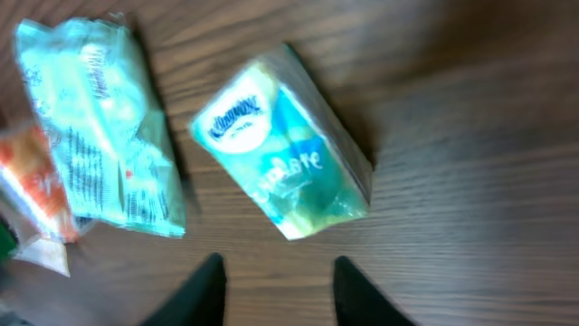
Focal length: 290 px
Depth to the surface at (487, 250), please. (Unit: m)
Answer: 0.135
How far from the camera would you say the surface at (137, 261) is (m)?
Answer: 0.290
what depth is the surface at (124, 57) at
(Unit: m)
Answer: 0.137
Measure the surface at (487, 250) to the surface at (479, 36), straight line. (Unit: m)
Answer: 0.096
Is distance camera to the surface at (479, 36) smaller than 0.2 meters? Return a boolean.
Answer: true
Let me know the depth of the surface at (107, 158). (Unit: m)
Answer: 0.172
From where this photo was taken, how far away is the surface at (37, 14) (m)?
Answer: 0.165
